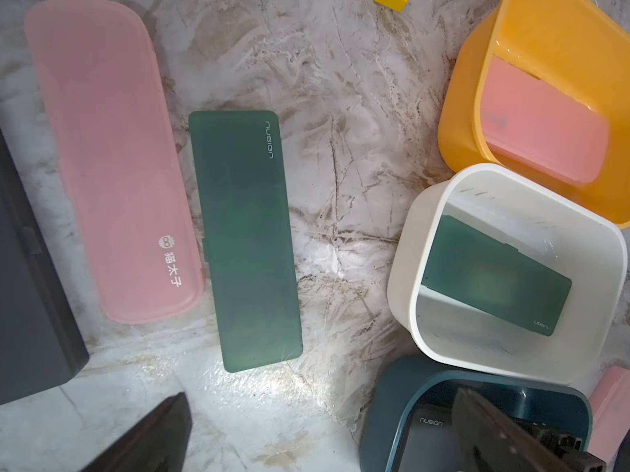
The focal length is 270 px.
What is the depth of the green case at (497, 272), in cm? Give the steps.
Real size ≈ 7.2 cm
Endpoints: (482, 310), (509, 245)
Size in the image = √((509 − 482)² + (310 − 245)²) = 70 px
Distance = focal length × real size ÷ size in the image = 270 × 7.2 ÷ 70 = 27.8 cm
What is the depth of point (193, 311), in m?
0.238
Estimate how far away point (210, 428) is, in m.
0.251
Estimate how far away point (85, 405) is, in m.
0.222
